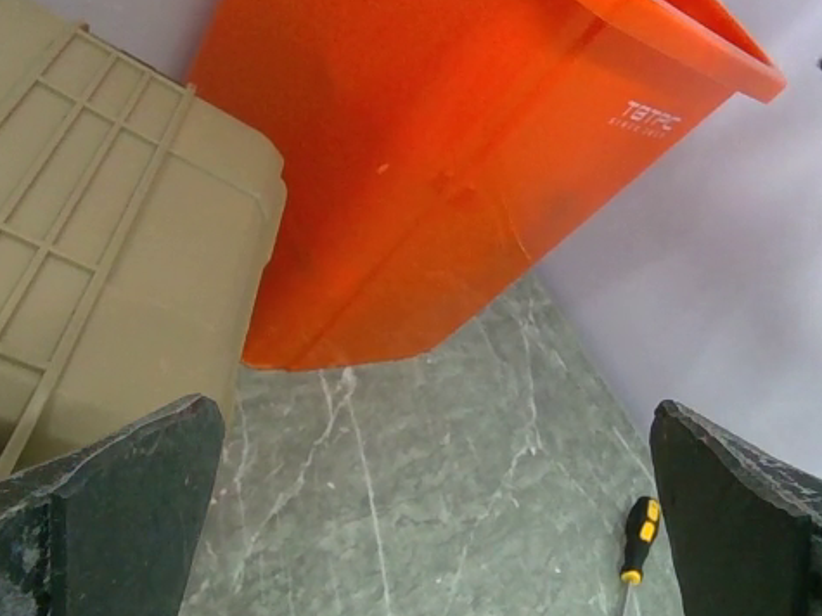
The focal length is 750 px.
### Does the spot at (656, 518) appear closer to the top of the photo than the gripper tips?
No.

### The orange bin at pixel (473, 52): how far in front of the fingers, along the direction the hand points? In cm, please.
Estimated 27.6 centimeters.

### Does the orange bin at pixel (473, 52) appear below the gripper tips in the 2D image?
No.

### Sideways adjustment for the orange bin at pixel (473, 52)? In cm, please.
Looks like 0.8 centimeters right.

